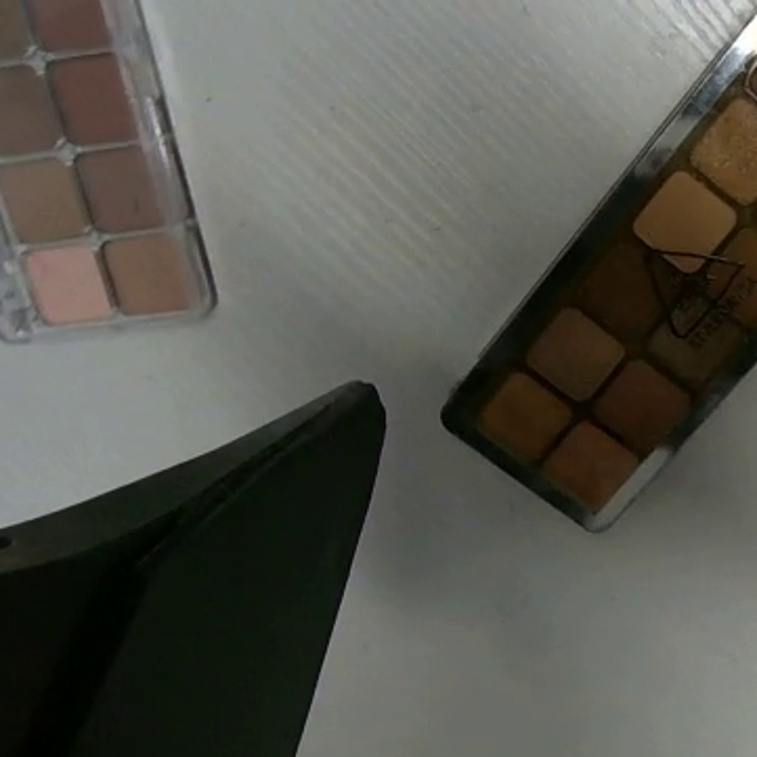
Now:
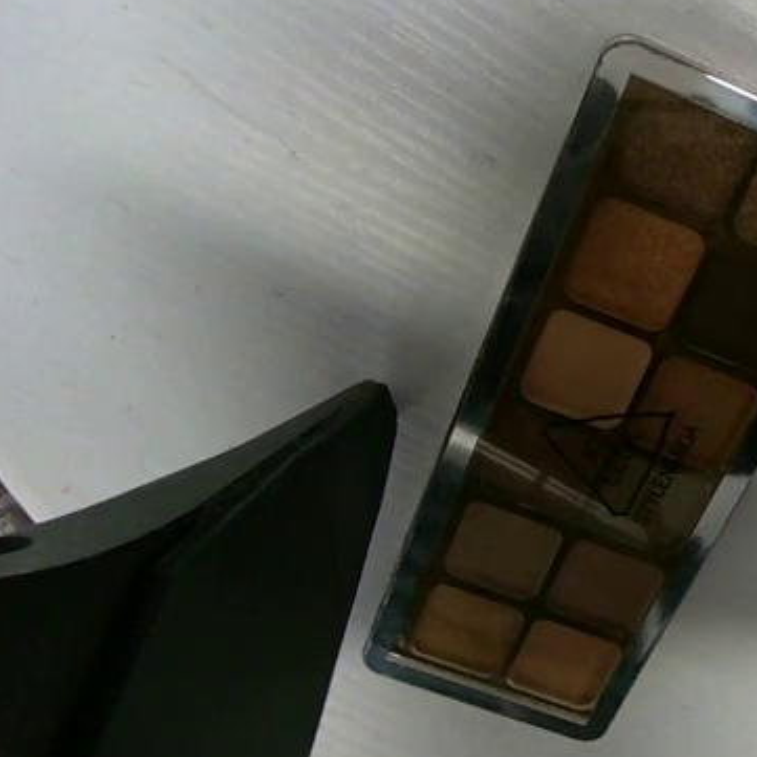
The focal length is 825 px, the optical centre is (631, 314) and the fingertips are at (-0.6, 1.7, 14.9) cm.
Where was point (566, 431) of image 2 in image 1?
[659, 263]
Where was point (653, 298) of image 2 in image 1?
[748, 180]
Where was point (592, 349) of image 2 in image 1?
[696, 205]
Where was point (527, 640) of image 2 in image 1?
[568, 437]
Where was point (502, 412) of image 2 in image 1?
[615, 237]
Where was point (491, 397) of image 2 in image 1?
[612, 224]
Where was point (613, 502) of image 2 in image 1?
[678, 325]
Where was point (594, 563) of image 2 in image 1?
[642, 381]
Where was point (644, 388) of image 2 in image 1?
[724, 245]
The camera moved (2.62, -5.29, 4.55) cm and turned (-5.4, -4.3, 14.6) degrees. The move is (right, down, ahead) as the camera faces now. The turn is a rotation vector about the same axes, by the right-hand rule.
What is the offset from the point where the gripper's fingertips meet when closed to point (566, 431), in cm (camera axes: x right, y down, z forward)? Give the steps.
In image 1: (659, 263)
Lens distortion: small
Corrected for the turn = (659, 263) rotated by (5.4, 4.3, -14.6) degrees = (697, 171)
Disparity in y = 171 - 431 = -260 px
Pixels from centre = 171 - 314 = -143 px
Depth = (focal length · move down - pixels from centre · move ahead) / disparity = (825 · (-5.29) - (-143) · 4.55) / (-260) = (-4364.25 - (-650.65)) / (-260) = -3713.6 / (-260) = 14.3 cm
Right of the camera = (x - centre x) · depth / focal length = (566 - 631) · 14.3 / 825 = -1.1 cm
Down from the camera = (y - centre y) · depth / focal length = (431 - 314) · 14.3 / 825 = 2.0 cm
Offset = (right, down, depth) - fingertips = (-1.1, 2.0, 14.3) - (-0.6, 1.7, 14.9) = (-0.5, 0.3, -0.6) cm
If I closed now, would that point be between the fingertips? yes
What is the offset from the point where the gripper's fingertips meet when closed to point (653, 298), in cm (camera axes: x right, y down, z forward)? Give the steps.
In image 1: (748, 180)
Lens distortion: small
Corrected for the turn = (748, 180) rotated by (5.4, 4.3, -14.6) degrees = (765, 63)
Disparity in y = 63 - 298 = -235 px
Pixels from centre = 63 - 314 = -251 px
Depth = (focal length · move down - pixels from centre · move ahead) / disparity = (825 · (-5.29) - (-251) · 4.55) / (-235) = (-4364.25 - (-1142.05)) / (-235) = -3222.2 / (-235) = 13.7 cm
Right of the camera = (x - centre x) · depth / focal length = (653 - 631) · 13.7 / 825 = 0.4 cm
Down from the camera = (y - centre y) · depth / focal length = (298 - 314) · 13.7 / 825 = -0.3 cm
Offset = (right, down, depth) - fingertips = (0.4, -0.3, 13.7) - (-0.6, 1.7, 14.9) = (1.0, -2.0, -1.2) cm
If I closed now, would that point be between the fingertips? no
